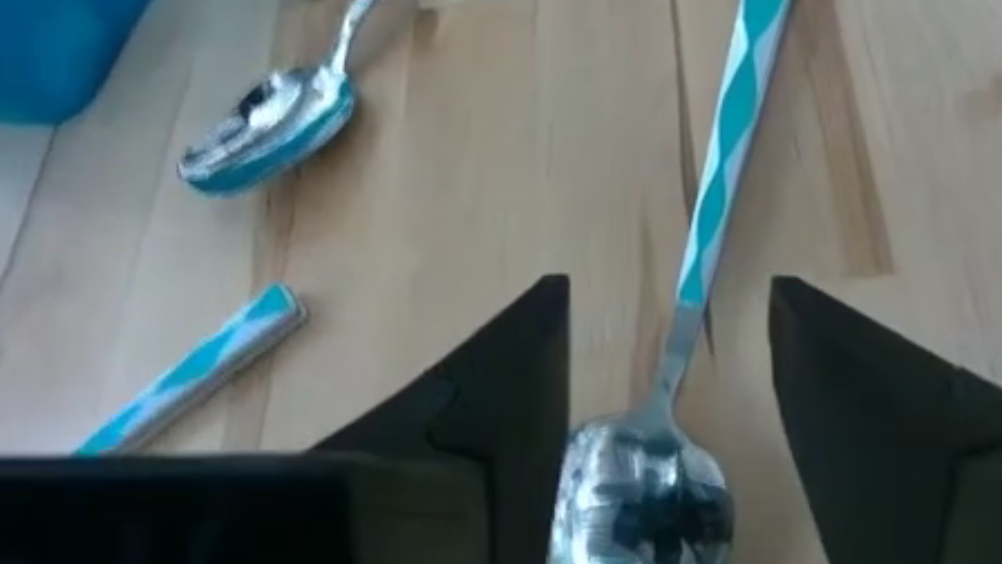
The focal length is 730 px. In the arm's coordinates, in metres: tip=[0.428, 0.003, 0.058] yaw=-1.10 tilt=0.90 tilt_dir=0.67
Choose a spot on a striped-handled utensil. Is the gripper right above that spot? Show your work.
Striped-handled utensil: pixel (640, 500)
Spot straight below the gripper: (722, 401)
Offset right in the image ≈ -0.017 m
Offset up in the image ≈ -0.022 m
Image right, in the arm's axes = (cos(yaw), sin(yaw)) = (cos(-1.10), sin(-1.10)) = (0.454, -0.891)
Image up, in the arm's axes = (-sin(yaw), cos(yaw)) = (0.891, 0.454)
Move = offset right × image right + offset up × image up = -0.017 × (0.454, -0.891) + (-0.022) × (0.891, 0.454) = (-0.027, 0.005) m
New position = tip + move = (0.428, 0.003) + (-0.027, 0.005) = (0.401, 0.008) m
Distance to move = √((-0.027)² + 0.005²) = 0.027 m
Lined up (within 0.02 m)? 0.027 ≥ 0.02, so no
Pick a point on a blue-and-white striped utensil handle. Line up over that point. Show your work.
Blue-and-white striped utensil handle: pixel (269, 318)
Spot straight below the gripper: (722, 401)
Offset right in the image ≈ -0.116 m
Offset up in the image ≈ 0.025 m
Image right, in the arm's axes = (cos(yaw), sin(yaw)) = (cos(-1.10), sin(-1.10)) = (0.454, -0.891)
Image up, in the arm's axes = (-sin(yaw), cos(yaw)) = (0.891, 0.454)
Move = offset right × image right + offset up × image up = -0.116 × (0.454, -0.891) + 0.025 × (0.891, 0.454) = (-0.030, 0.115) m
New position = tip + move = (0.428, 0.003) + (-0.030, 0.115) = (0.398, 0.118) m
Distance to move = √((-0.030)² + 0.115²) = 0.119 m
Lined up to begin with (within 0.02 m)? 0.119 ≥ 0.02, so no
